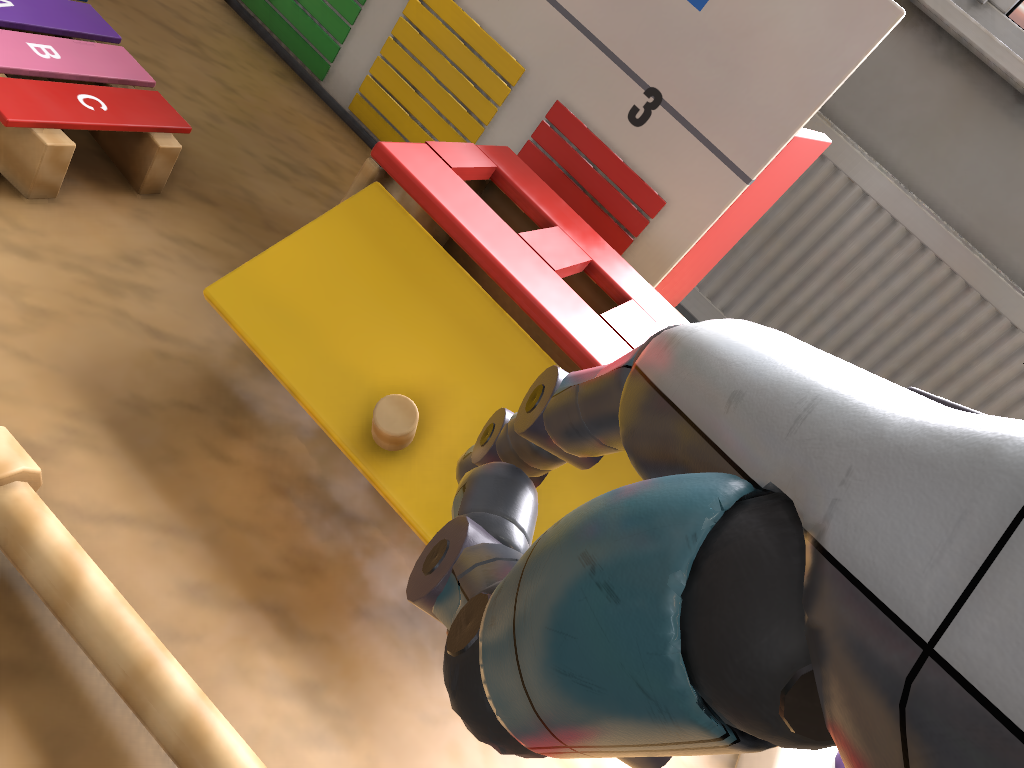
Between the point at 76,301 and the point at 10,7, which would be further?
the point at 10,7

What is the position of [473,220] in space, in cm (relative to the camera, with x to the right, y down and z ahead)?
(-1.6, -6.9, 33.3)

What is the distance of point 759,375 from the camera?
4.56 inches

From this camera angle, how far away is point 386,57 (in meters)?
0.56

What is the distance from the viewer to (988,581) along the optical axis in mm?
71

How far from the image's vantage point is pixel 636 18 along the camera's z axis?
48.3cm

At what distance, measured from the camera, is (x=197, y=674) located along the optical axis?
245 mm

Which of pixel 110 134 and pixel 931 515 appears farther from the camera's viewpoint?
pixel 110 134

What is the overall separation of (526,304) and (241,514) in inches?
5.34

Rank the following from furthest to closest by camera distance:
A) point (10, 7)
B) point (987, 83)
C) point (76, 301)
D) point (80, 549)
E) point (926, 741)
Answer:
1. point (987, 83)
2. point (10, 7)
3. point (76, 301)
4. point (80, 549)
5. point (926, 741)

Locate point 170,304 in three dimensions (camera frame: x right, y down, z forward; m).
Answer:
(-0.151, -0.035, 0.350)

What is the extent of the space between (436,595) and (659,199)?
0.38 metres

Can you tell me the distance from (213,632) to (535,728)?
0.17m

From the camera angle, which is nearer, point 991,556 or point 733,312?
point 991,556

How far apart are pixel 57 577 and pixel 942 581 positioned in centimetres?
22.2

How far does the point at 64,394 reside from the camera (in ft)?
0.94

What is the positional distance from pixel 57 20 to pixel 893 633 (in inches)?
17.95

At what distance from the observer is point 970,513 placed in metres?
0.08

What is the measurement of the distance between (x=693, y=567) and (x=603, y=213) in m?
0.44

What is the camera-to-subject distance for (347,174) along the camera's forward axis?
0.54 metres

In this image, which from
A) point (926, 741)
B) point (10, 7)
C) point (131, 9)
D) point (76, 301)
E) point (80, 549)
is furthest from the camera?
point (131, 9)

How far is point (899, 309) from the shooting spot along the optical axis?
55.41 inches

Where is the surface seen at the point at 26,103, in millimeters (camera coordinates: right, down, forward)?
(-203, -117, 331)
